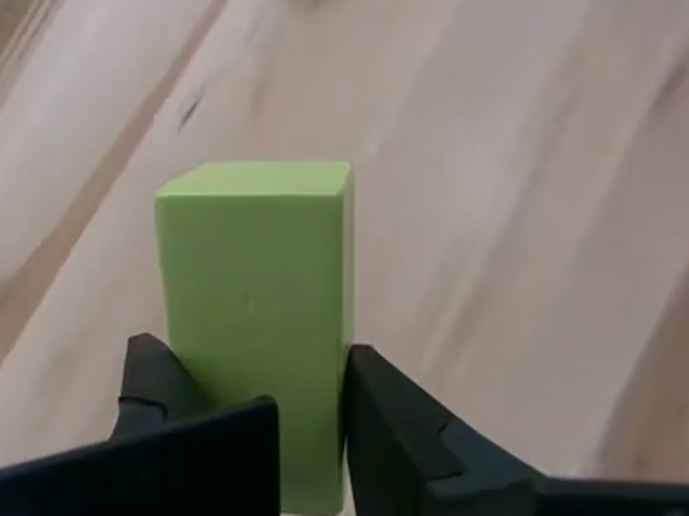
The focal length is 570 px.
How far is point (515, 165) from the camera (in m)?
0.23
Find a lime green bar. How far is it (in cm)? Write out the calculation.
Pixel: (252, 282)
Opposite edges: (168, 338), (350, 338)
Size in pixels = 350 - 168 = 182 px
True size ≈ 3.0 cm
Distance from the camera = focal length × true size / size in pixels = 570 × 3.0 / 182 = 9.4 cm
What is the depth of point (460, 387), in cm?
22.1
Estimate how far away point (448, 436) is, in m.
0.07
